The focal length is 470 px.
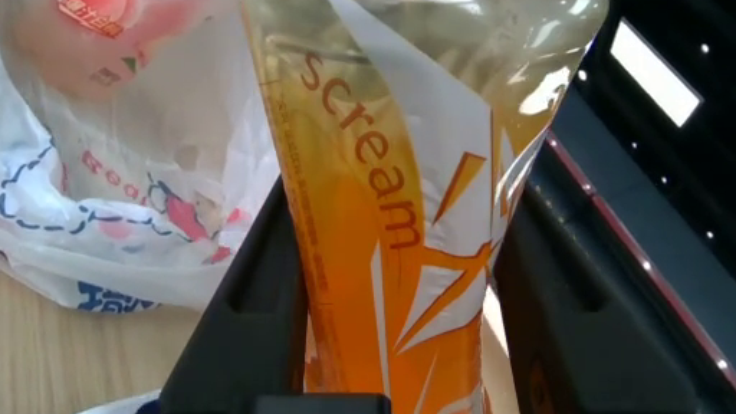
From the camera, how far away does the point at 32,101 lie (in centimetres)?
26.8

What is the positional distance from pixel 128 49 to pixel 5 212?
0.498 ft

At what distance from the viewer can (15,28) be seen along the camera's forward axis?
0.905ft

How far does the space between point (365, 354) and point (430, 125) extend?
50 mm

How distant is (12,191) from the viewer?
18.7 centimetres

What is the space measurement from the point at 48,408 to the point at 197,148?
0.868 feet

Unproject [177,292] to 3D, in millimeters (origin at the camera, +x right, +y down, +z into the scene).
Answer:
(-99, 44, 245)

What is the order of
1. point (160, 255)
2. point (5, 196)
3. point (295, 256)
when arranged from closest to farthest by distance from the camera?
point (295, 256), point (5, 196), point (160, 255)

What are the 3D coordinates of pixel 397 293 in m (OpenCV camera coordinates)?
(0.005, 0.016, 0.089)

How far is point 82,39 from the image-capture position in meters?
0.278

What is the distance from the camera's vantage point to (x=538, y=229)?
10.0 cm

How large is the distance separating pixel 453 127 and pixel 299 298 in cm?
4.2

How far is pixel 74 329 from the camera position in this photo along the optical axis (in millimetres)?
217

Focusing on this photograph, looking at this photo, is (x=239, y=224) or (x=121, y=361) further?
(x=239, y=224)

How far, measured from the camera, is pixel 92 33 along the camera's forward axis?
278 millimetres

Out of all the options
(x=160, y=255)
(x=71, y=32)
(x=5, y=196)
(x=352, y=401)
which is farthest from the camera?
(x=71, y=32)

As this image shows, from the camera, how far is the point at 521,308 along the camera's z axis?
0.304 feet

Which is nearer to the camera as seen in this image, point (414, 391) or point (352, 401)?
point (352, 401)

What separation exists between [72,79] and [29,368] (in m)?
0.186

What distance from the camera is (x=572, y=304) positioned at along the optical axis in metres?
0.083

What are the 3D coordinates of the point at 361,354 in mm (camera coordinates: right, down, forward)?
(-1, 30, 98)

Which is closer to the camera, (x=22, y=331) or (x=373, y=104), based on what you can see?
(x=373, y=104)
